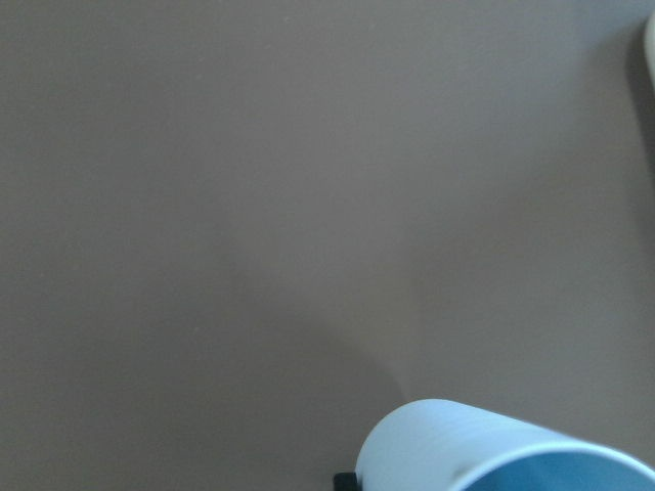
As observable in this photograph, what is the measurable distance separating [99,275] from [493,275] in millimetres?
205

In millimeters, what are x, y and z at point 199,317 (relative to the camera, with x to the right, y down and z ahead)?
(-65, 35, 241)

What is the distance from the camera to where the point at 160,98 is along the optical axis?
0.821 feet

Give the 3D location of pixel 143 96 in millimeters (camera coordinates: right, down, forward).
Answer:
(-97, -80, 250)

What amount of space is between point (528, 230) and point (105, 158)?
22.8 cm

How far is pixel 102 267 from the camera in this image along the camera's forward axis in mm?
240

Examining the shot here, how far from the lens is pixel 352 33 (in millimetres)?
263

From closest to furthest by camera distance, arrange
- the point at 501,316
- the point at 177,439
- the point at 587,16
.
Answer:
the point at 177,439 < the point at 501,316 < the point at 587,16

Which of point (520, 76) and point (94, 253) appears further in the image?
point (520, 76)

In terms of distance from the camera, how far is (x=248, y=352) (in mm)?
242

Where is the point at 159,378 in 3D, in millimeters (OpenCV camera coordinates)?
(-84, 65, 237)

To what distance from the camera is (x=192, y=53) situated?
0.254m

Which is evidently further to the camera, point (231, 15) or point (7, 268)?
point (231, 15)

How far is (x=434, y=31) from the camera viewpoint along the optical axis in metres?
0.267

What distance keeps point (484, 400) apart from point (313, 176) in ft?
0.488

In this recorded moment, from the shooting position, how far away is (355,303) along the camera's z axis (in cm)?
24.9

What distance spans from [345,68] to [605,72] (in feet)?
0.497

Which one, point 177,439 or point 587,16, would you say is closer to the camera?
point 177,439

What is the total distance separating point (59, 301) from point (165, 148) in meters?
0.093

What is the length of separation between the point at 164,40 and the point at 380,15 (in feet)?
0.389

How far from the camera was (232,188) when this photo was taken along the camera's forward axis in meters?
0.249

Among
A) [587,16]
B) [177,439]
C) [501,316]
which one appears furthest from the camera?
[587,16]

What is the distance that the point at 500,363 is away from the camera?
25.3 centimetres
